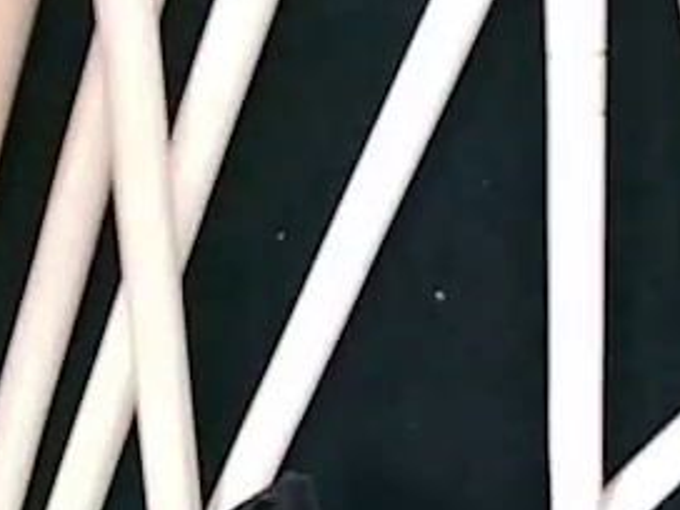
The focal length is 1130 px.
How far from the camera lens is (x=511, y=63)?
0.420 ft

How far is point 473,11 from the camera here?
0.413 ft

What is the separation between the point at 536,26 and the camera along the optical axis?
0.418 feet

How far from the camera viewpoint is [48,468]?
0.459 feet

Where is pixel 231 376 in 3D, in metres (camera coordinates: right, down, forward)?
(-0.013, 0.015, 0.136)

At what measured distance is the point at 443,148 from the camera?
0.427 ft

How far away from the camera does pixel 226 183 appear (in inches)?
5.20

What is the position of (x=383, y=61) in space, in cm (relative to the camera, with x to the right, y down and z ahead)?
(0.5, -2.1, 12.9)

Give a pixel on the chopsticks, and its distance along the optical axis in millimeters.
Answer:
(573, 281), 130 millimeters

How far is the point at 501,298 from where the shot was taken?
0.436ft

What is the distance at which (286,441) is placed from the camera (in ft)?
0.447

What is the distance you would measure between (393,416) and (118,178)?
0.042m

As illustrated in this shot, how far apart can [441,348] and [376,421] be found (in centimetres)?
1.2
